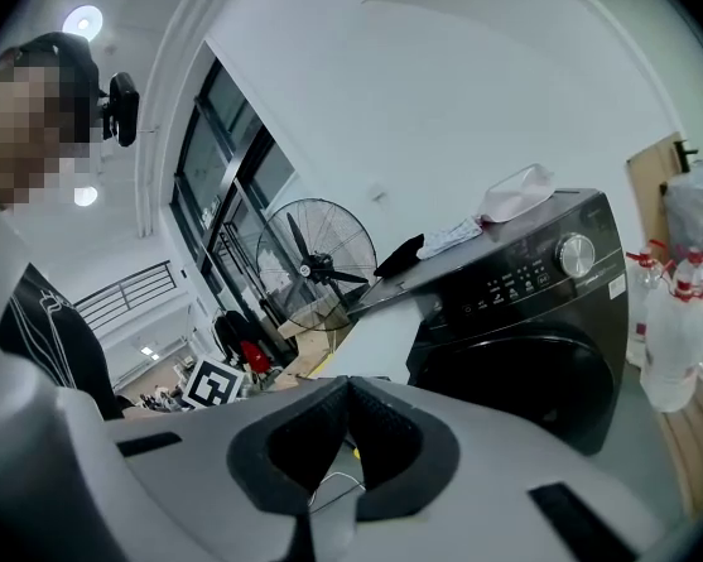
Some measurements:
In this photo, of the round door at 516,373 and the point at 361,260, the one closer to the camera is the round door at 516,373.
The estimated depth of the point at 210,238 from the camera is 113.3 inches.
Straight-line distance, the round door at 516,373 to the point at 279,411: 14.5 inches.
